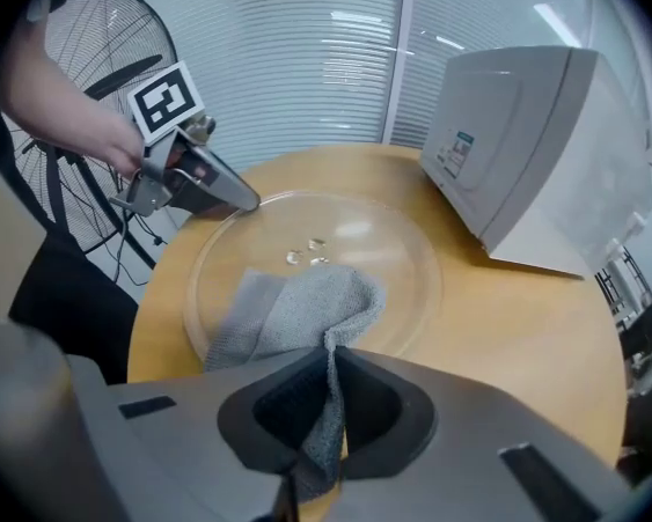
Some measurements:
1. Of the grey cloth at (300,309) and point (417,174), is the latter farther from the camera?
yep
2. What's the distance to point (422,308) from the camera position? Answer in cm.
Approximately 14.0 centimeters.
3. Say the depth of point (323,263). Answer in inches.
Its depth is about 6.7 inches.
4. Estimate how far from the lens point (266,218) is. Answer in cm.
Around 21.5 centimeters.
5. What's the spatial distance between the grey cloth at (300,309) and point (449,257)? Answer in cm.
roughly 18.4 centimeters
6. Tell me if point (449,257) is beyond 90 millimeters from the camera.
yep
